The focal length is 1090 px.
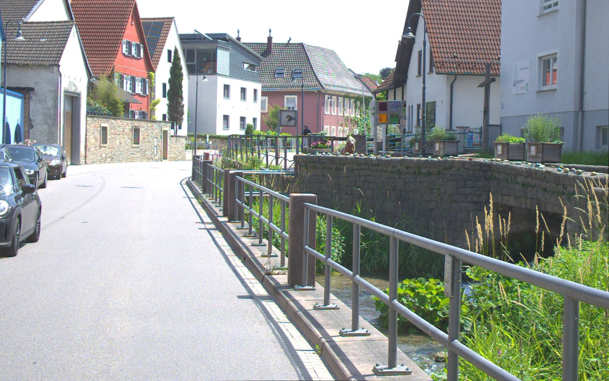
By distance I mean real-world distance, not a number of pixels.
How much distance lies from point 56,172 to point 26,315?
27950 millimetres

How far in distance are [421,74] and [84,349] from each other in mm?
50024

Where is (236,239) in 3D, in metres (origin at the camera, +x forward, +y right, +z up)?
(21.23, -1.30, -1.02)

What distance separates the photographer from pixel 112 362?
27.6ft

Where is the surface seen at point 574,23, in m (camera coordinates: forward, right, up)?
(36.49, 9.13, 5.43)

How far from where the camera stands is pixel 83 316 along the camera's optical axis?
429 inches

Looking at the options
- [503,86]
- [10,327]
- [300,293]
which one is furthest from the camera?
[503,86]

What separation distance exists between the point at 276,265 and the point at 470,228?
5998mm

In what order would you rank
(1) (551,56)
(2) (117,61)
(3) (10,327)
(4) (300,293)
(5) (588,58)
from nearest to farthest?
(3) (10,327)
(4) (300,293)
(5) (588,58)
(1) (551,56)
(2) (117,61)

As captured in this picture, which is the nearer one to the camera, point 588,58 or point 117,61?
point 588,58

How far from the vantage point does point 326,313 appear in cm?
1094

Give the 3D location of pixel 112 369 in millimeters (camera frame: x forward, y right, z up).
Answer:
(8172, -1428, -1367)

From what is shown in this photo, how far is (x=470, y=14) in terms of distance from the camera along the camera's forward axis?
52022 mm

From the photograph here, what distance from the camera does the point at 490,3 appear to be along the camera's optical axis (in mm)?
52840

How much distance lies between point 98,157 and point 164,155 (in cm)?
1200

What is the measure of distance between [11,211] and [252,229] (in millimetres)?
6269

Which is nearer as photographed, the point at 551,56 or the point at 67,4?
the point at 551,56

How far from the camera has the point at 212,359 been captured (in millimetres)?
8593

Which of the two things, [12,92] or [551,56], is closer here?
[551,56]

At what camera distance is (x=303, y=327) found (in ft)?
35.3

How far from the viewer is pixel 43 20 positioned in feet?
210

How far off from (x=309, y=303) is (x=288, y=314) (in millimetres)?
255

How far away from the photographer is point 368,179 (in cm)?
2218
